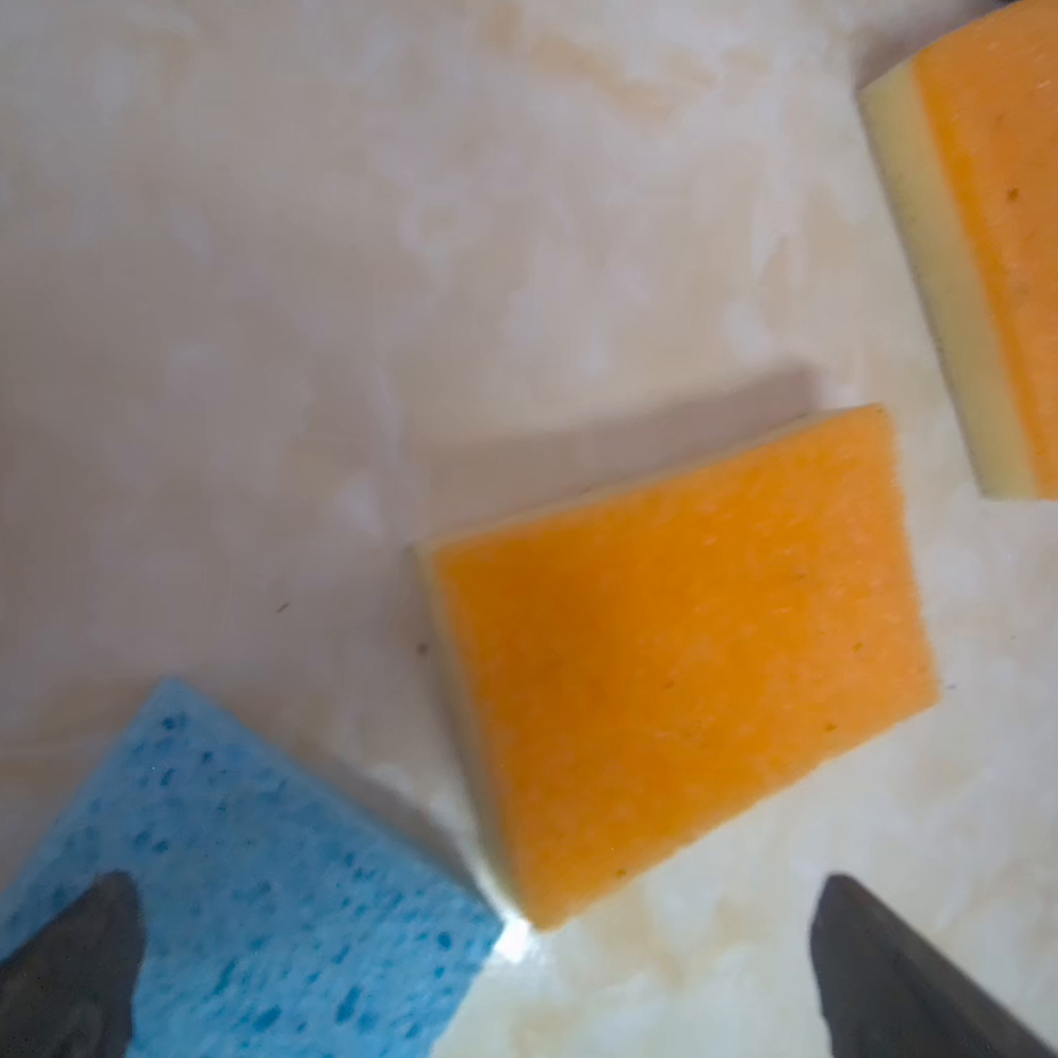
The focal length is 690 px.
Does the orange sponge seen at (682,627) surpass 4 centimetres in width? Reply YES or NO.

YES.

